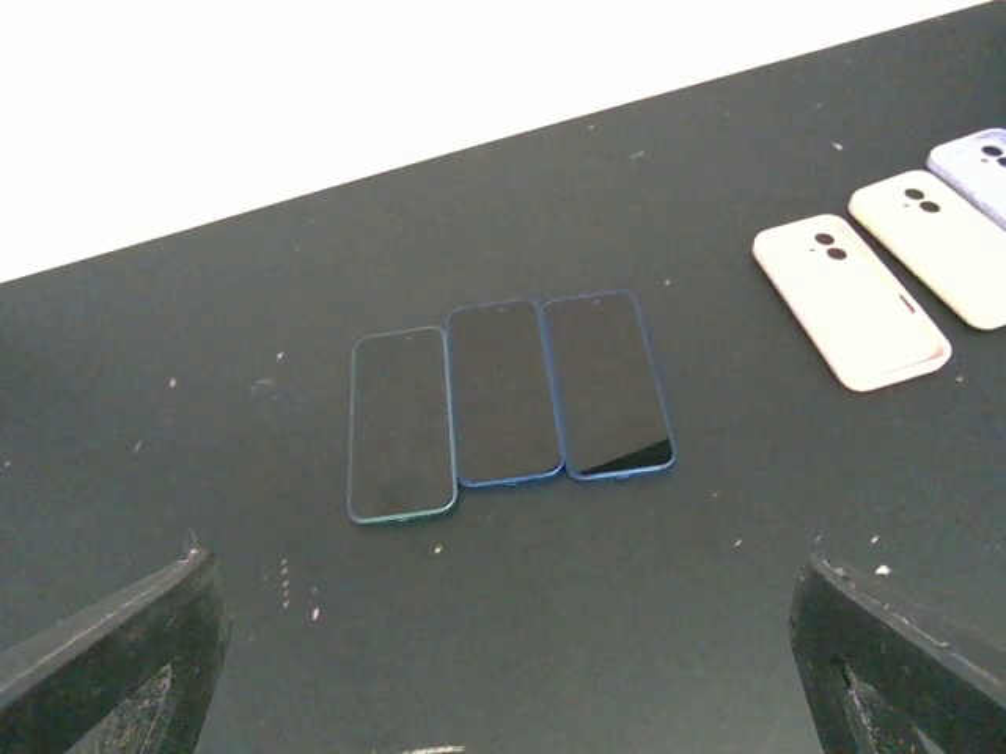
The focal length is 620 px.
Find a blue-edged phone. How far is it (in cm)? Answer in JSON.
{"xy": [613, 409], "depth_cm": 42.0}
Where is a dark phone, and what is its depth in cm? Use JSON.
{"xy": [500, 385], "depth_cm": 43.7}
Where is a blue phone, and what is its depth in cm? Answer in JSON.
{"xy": [969, 164], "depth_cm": 51.2}
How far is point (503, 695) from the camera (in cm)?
33.5
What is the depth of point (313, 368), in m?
0.47
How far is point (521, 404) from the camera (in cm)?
42.7
